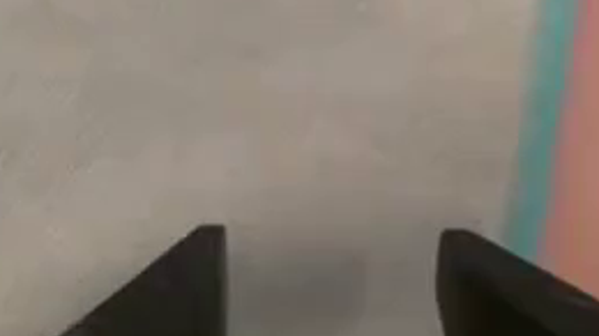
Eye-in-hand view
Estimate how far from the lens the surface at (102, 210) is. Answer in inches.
5 in
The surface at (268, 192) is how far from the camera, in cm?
13 cm
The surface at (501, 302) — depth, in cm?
9 cm
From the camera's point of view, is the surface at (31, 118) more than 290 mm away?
no
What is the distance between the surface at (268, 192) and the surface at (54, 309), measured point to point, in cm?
4 cm
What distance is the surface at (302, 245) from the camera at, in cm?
13 cm
